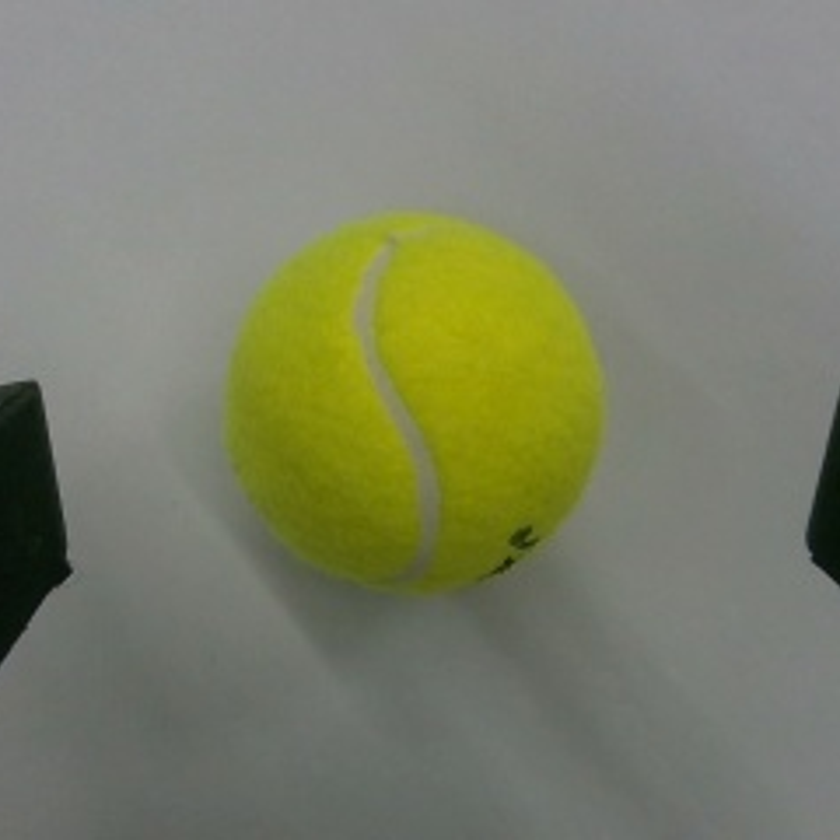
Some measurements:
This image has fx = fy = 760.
Does the ball @ <418, 400> surpass 0.1 meters in width? Answer: nope
